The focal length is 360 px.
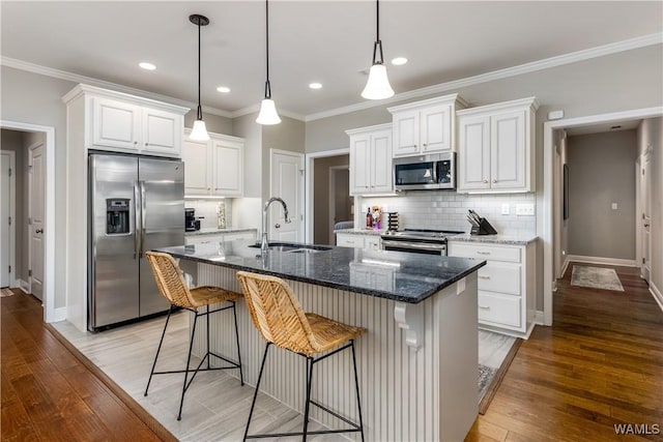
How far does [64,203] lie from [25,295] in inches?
83.2

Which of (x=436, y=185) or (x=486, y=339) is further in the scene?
(x=436, y=185)

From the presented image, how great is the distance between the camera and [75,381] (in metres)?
2.59

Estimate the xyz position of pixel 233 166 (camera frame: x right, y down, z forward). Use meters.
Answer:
(-1.46, -0.82, 5.30)

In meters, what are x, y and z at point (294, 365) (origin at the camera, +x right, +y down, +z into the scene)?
(-0.23, 0.91, 2.22)

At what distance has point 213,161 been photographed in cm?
503

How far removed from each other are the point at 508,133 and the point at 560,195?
3183 millimetres

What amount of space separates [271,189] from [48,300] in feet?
9.70

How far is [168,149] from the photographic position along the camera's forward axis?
4.15m

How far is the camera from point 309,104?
5.09 m

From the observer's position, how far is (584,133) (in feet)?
23.1

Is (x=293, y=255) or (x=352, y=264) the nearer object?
(x=352, y=264)

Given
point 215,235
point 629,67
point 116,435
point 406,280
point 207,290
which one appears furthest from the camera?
point 215,235

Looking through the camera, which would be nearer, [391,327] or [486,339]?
[391,327]

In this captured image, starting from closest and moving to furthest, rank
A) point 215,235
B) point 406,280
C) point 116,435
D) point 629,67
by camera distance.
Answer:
point 406,280 → point 116,435 → point 629,67 → point 215,235

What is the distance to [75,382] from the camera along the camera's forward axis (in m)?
2.58

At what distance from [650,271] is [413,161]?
165 inches

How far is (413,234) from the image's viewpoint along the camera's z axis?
400cm

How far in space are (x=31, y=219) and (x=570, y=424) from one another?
21.3ft

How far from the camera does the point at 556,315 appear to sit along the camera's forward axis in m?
4.03

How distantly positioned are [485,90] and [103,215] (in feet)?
14.2

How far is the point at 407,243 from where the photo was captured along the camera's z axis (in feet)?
12.8

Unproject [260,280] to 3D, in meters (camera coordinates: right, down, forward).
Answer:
(-0.31, 0.26, 1.56)
